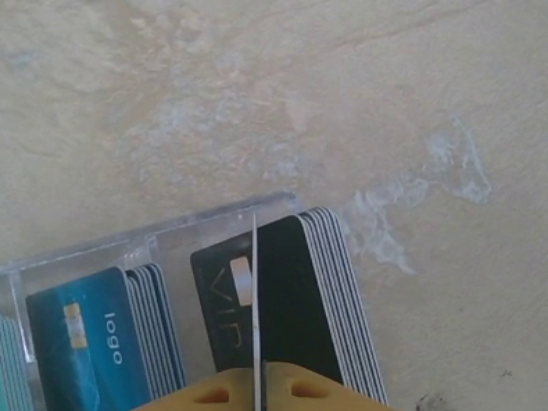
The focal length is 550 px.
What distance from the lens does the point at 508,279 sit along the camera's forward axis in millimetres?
189

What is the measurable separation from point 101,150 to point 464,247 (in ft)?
0.417

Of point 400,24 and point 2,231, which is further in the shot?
point 400,24

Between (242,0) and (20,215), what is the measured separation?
106 mm

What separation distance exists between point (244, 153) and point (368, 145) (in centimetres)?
4.3

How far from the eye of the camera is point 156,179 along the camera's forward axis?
0.181 meters

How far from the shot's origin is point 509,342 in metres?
0.186

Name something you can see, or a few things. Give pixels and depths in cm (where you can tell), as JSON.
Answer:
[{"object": "credit cards", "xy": [97, 351], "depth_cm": 12.2}, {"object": "credit card", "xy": [255, 283]}]

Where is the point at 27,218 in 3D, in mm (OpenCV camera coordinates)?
(-81, 4, 176)

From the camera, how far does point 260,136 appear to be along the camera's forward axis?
7.36 inches

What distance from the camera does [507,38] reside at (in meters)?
0.201

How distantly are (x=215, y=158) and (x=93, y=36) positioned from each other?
0.197 feet

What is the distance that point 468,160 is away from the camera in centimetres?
19.3

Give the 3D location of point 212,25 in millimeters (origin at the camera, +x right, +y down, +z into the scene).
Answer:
(-21, -63, 190)

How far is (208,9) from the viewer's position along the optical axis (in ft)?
0.627

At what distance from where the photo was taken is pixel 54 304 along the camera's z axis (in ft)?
0.410
